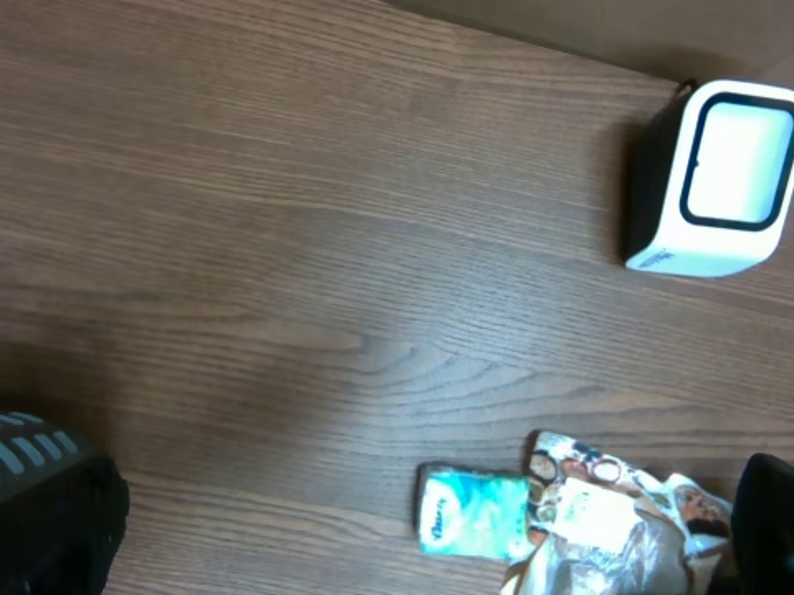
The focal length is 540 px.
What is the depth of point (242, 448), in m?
0.38
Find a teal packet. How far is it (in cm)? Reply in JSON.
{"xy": [472, 503], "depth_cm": 36.4}
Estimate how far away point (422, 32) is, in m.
0.42
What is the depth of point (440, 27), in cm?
41.9
